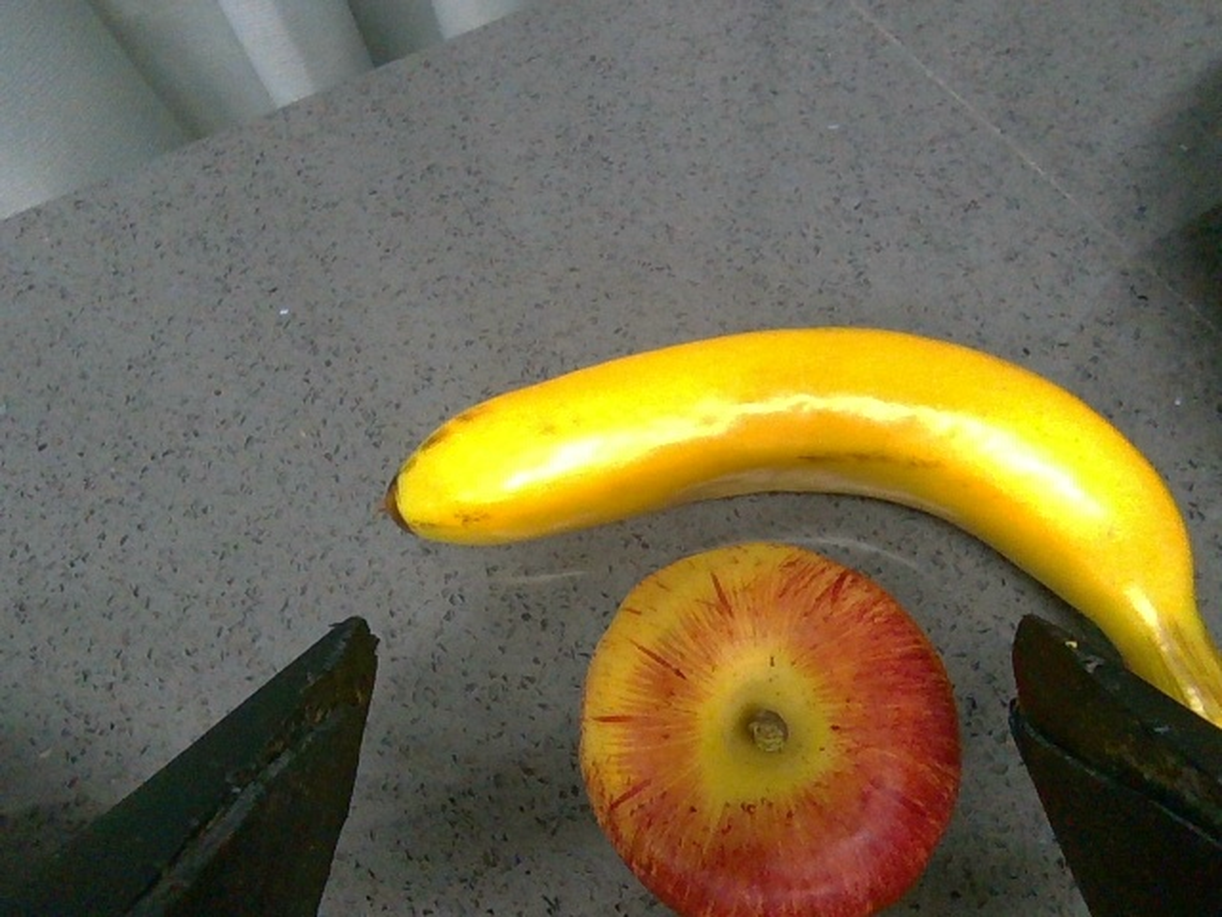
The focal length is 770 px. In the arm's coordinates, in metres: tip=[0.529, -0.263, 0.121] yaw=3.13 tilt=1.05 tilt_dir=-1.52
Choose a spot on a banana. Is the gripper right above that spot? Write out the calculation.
Banana: at (802, 430)
Spot straight below the gripper: (679, 683)
Offset right in the image ≈ 0.030 m
Offset up in the image ≈ 0.062 m
Image right, in the arm's axes = (cos(yaw), sin(yaw)) = (cos(3.13), sin(3.13)) = (-1.000, 0.012)
Image up, in the arm's axes = (-sin(yaw), cos(yaw)) = (-0.012, -1.000)
Move = offset right * image right + offset up * image up = 0.030 * (-1.000, 0.012) + 0.062 * (-0.012, -1.000) = (-0.031, -0.062) m
New position = tip + move = (0.529, -0.263) + (-0.031, -0.062) = (0.498, -0.325) m
Length of the move = sqrt((-0.031)^2 + (-0.062)^2) = 0.069 m
Lined up (within 0.02 m)? 0.069 >= 0.02, so no
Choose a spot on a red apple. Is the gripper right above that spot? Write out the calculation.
Red apple: at (772, 728)
Spot straight below the gripper: (679, 683)
Offset right in the image ≈ 0.015 m
Offset up in the image ≈ -0.007 m
Image right, in the arm's axes = (cos(yaw), sin(yaw)) = (cos(3.13), sin(3.13)) = (-1.000, 0.012)
Image up, in the arm's axes = (-sin(yaw), cos(yaw)) = (-0.012, -1.000)
Move = offset right * image right + offset up * image up = 0.015 * (-1.000, 0.012) + (-0.007) * (-0.012, -1.000) = (-0.015, 0.007) m
New position = tip + move = (0.529, -0.263) + (-0.015, 0.007) = (0.514, -0.256) m
Length of the move = sqrt((-0.015)^2 + 0.007^2) = 0.017 m
Lined up (within 0.02 m)? 0.017 < 0.02, so yes
